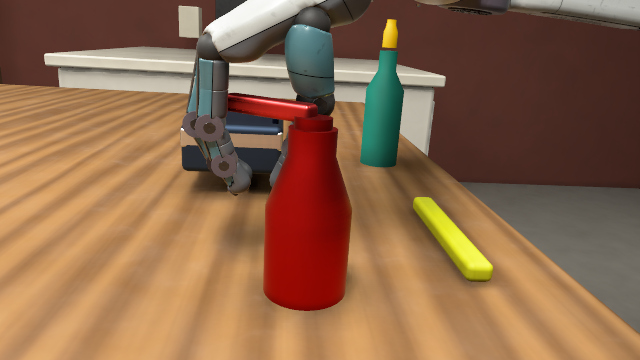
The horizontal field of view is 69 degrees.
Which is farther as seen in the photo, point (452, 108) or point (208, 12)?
point (452, 108)

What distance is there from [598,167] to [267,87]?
311.7cm

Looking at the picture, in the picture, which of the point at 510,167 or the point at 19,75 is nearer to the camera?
the point at 19,75

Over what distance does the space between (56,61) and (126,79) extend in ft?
0.88

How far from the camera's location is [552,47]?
3502 mm

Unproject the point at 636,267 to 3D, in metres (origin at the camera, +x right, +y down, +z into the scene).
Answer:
(1.650, 0.456, 2.427)

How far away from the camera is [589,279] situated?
2266mm

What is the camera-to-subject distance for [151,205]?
0.53 m

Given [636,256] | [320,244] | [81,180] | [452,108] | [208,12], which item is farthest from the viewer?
[452,108]

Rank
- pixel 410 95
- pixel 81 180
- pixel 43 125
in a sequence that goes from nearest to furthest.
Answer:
pixel 81 180
pixel 43 125
pixel 410 95

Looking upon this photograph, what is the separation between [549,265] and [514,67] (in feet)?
11.35

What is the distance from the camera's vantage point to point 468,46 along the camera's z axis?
3.45 metres

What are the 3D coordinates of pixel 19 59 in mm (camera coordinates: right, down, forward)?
(-2100, -842, 3253)

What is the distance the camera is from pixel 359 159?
0.79m

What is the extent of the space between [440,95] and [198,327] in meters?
3.46

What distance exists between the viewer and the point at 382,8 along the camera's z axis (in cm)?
333.1

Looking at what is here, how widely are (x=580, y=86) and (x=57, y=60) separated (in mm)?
3537

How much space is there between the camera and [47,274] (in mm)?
370

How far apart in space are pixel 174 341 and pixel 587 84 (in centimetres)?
404.1

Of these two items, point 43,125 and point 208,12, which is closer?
point 43,125

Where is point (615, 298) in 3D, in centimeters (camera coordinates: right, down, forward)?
(133.4, 53.5, 210.3)

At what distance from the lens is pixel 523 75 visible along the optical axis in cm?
354.8

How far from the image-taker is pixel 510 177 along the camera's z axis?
149.12 inches
